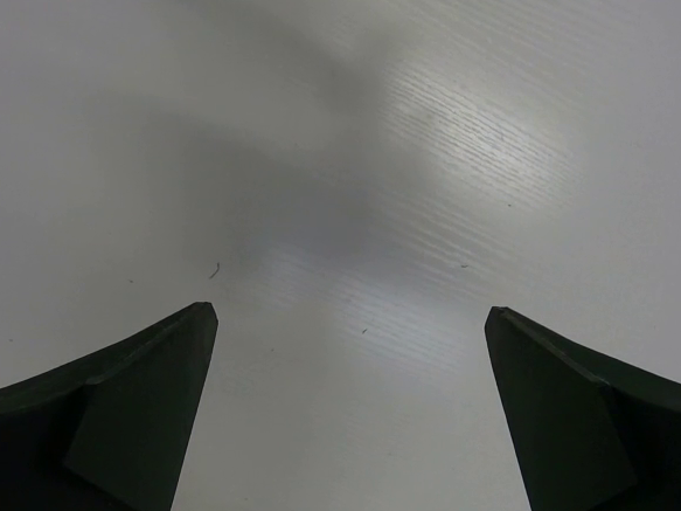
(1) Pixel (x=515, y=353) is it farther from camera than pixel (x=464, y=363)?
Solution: no
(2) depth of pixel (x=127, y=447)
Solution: approx. 0.095 m
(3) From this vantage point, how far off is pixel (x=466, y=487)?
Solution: approx. 0.301 m
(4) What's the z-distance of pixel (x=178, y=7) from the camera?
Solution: approx. 0.211 m
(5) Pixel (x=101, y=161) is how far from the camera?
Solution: approx. 0.238 m
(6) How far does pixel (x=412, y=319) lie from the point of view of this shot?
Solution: approx. 0.261 m
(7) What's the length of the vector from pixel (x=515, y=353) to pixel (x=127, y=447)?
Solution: approx. 0.095 m
